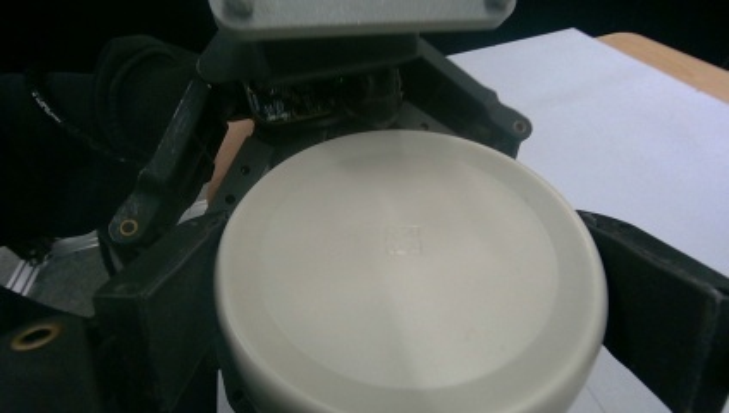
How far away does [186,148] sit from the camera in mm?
115

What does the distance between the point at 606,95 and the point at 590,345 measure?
0.428 m

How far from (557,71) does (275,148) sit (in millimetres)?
435

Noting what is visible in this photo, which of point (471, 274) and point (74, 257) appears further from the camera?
point (74, 257)

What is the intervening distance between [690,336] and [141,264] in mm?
94

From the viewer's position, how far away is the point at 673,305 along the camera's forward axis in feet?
0.210

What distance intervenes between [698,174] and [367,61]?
0.338 meters

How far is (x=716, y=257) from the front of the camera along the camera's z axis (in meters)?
0.250

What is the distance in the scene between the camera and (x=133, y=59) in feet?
0.710

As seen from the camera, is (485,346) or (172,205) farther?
(172,205)

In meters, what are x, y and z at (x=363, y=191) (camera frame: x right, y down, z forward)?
(0.000, -0.003, 0.086)

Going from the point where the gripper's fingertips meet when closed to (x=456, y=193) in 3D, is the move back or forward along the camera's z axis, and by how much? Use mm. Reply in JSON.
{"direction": "back", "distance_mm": 27}

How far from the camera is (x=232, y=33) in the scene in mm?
78

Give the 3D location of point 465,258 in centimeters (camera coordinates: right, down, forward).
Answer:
(2.0, 1.1, 7.5)

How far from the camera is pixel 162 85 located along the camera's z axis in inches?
8.48

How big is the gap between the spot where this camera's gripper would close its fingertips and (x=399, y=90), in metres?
0.050

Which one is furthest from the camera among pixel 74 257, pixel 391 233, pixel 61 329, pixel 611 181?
pixel 74 257

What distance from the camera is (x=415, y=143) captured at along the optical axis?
0.316ft

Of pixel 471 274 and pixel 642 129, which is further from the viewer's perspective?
pixel 642 129

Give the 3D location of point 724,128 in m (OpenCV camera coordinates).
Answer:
(0.331, -0.071, 0.341)

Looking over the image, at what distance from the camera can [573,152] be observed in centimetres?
33.9

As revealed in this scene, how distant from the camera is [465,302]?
0.225 feet

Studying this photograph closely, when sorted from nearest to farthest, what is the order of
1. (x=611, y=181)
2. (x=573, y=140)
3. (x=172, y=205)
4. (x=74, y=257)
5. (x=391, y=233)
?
(x=391, y=233)
(x=172, y=205)
(x=611, y=181)
(x=573, y=140)
(x=74, y=257)

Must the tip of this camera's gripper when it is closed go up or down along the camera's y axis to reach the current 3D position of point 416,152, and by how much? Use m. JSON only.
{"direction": "up", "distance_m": 0.020}

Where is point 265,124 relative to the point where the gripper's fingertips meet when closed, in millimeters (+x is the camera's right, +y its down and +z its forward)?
(-41, -33, 10)

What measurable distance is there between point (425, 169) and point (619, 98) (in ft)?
1.340
